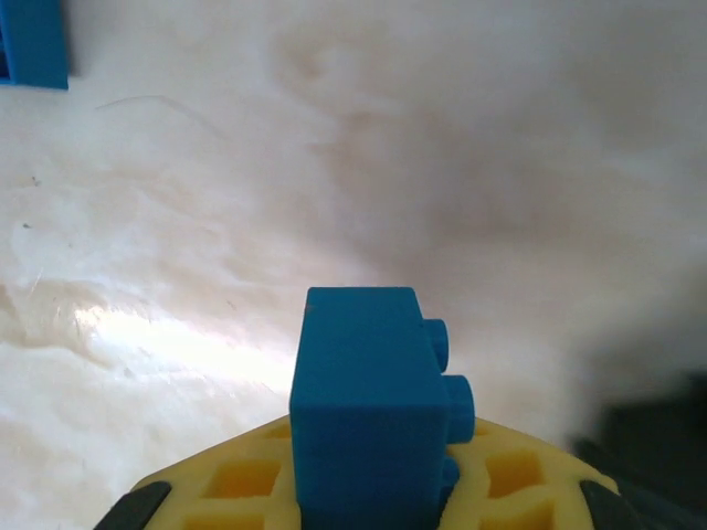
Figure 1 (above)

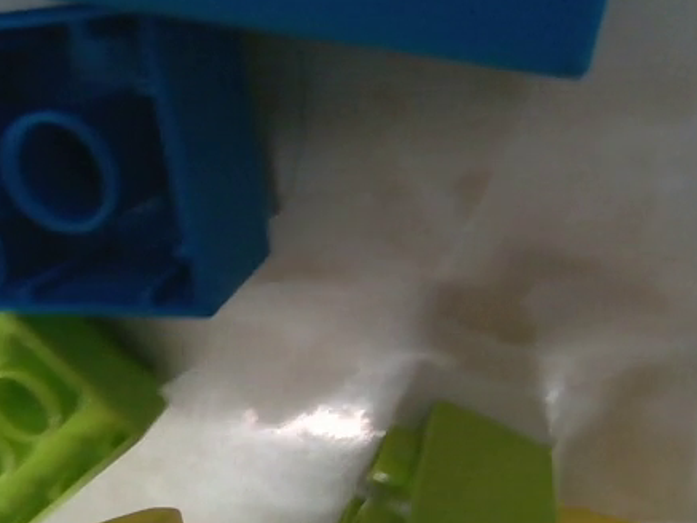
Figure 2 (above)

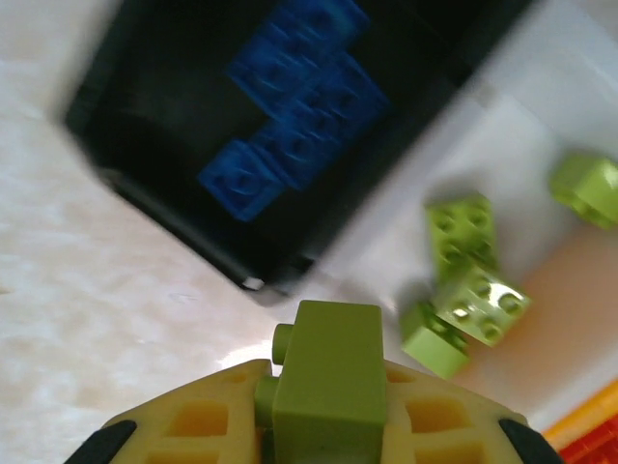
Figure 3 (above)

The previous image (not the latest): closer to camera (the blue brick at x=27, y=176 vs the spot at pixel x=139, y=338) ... the blue brick at x=27, y=176
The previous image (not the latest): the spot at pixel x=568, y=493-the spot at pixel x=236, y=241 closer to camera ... the spot at pixel x=236, y=241
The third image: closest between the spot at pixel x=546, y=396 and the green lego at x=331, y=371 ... the green lego at x=331, y=371
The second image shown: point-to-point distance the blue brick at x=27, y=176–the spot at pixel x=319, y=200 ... 0.03 m
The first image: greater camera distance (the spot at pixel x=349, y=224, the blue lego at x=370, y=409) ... the spot at pixel x=349, y=224
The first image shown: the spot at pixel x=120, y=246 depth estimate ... 0.13 m
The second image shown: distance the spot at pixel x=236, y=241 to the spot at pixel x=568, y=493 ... 0.06 m
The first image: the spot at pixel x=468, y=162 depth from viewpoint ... 0.12 m
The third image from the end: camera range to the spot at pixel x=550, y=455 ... 0.07 m
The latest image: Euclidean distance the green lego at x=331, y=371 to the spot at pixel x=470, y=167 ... 0.17 m
